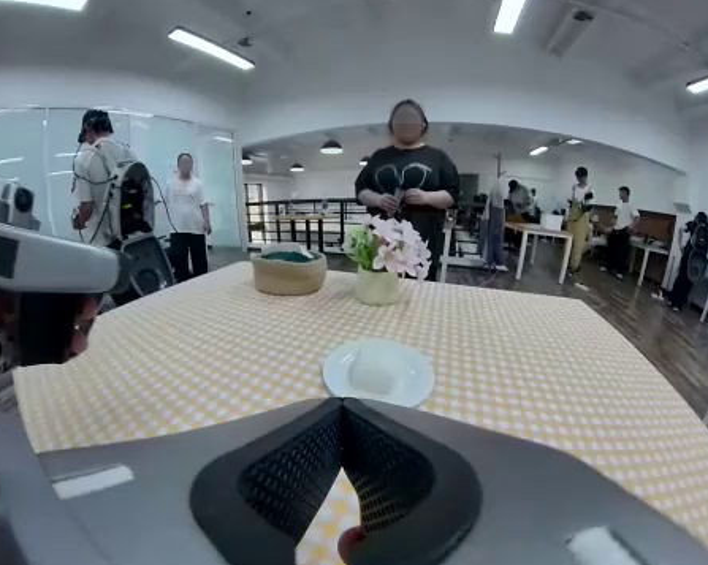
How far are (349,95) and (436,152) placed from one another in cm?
284.1

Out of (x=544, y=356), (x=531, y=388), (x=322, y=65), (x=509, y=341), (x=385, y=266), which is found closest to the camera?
(x=531, y=388)

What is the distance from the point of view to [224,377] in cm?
29.8

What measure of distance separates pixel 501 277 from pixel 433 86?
9.373 feet

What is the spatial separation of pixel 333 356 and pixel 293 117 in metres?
4.305

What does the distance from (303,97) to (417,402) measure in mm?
4435

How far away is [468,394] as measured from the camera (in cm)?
28.4

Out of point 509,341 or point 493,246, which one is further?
point 493,246

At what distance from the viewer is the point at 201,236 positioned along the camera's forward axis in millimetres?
2341

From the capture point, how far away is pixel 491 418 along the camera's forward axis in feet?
0.802

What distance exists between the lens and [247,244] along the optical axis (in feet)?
14.522

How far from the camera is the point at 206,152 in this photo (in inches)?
126.49

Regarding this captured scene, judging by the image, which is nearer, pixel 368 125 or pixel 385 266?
pixel 385 266

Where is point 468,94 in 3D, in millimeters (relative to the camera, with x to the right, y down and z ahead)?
(1619, -2616, 2637)

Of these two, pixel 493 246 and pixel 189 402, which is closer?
pixel 189 402

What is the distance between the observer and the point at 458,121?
2.822 m

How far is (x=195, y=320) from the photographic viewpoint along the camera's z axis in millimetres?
440

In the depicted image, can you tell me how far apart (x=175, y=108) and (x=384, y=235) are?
13.389 ft

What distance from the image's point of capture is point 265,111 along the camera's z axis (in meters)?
3.476

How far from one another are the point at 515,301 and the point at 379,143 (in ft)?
17.670

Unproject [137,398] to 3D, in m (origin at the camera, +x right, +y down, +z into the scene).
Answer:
(-0.285, 0.156, 0.231)

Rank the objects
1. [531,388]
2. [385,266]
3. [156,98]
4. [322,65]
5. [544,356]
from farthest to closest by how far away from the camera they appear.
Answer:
1. [322,65]
2. [156,98]
3. [385,266]
4. [544,356]
5. [531,388]

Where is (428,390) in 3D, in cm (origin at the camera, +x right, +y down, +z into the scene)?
(9.7, 14.1, 29.2)
